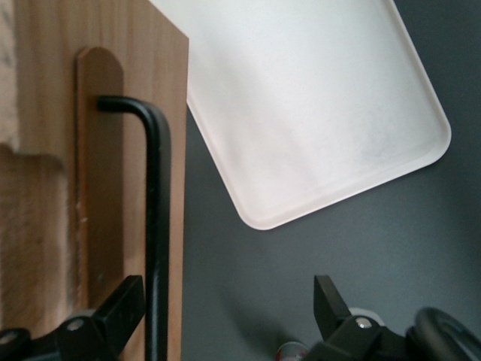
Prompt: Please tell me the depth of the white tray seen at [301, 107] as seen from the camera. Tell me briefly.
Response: Roughly 359 millimeters.

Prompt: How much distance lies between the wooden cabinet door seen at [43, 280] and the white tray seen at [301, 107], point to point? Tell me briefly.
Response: Looks like 315 millimeters.

